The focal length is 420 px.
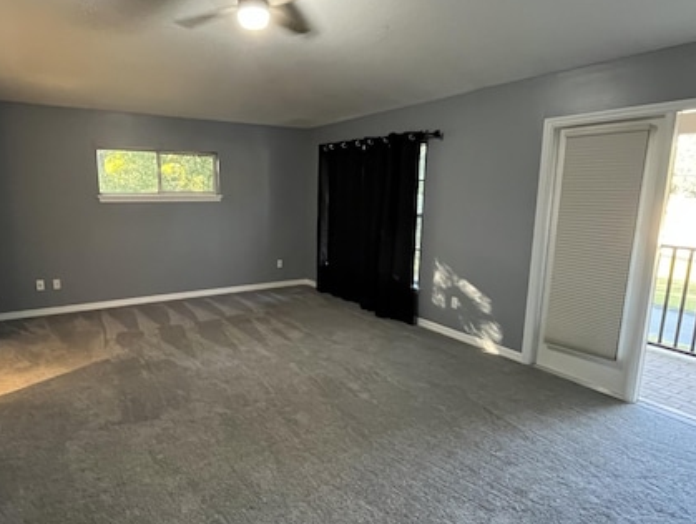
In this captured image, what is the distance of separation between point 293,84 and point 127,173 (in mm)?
2449

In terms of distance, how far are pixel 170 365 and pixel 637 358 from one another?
3.62 meters

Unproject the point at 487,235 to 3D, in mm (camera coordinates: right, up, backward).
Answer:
(1294, 250, -4124)

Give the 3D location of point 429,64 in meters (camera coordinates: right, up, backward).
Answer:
(0.66, 1.68, -3.66)

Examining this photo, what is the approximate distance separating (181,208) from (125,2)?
2958 millimetres

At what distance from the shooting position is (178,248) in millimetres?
5469

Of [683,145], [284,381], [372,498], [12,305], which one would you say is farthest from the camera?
[683,145]

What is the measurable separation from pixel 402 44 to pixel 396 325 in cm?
283

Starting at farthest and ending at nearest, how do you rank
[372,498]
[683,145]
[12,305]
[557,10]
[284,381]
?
[683,145]
[12,305]
[284,381]
[557,10]
[372,498]

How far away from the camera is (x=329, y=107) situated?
5.06 m

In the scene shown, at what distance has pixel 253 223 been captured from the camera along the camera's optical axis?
239 inches

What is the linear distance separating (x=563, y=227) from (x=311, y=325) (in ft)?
8.58

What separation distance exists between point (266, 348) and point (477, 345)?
2.08 m

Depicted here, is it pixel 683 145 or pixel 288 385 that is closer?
pixel 288 385

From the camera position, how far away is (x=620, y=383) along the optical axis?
333 cm

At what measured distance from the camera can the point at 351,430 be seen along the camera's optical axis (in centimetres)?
264

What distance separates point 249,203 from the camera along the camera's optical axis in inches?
236

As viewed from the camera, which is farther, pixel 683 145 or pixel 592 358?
pixel 683 145

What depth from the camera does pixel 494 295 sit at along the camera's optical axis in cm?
410

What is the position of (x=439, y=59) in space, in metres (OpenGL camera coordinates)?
(0.72, 1.67, -3.56)

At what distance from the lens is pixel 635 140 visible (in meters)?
3.15

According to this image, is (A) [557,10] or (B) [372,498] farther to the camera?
(A) [557,10]

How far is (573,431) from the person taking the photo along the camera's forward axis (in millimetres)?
2796
